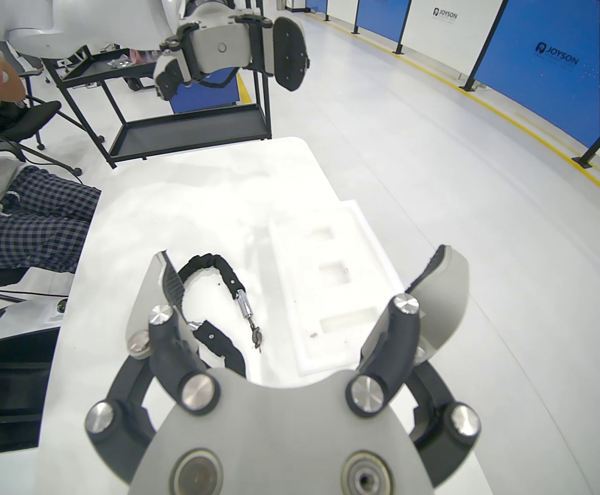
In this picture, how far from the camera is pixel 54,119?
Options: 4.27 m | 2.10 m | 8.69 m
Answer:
2.10 m
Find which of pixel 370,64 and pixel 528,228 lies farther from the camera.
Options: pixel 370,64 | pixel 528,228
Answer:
pixel 370,64
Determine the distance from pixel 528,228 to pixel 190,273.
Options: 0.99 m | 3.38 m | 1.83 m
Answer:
1.83 m
